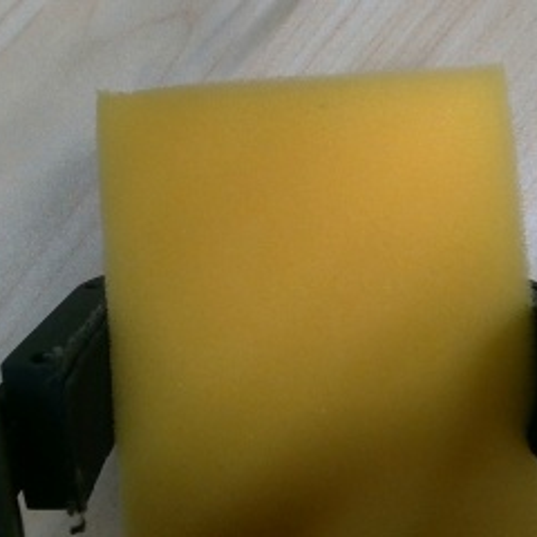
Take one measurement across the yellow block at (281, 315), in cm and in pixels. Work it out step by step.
Real size ≈ 7.1 cm
Endpoints: (109, 327), (527, 300)
Size in the image = √((527 − 109)² + (327 − 300)²) = 419 px
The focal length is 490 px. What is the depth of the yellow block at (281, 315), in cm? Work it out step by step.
Depth = focal length × real size / size in the image = 490 × 7.1 / 419 = 8.3 cm
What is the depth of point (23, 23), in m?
0.11
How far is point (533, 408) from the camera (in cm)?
8.2
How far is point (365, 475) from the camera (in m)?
0.08
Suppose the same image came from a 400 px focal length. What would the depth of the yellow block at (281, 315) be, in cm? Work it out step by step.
Depth = focal length × real size / size in the image = 400 × 7.1 / 419 = 6.8 cm
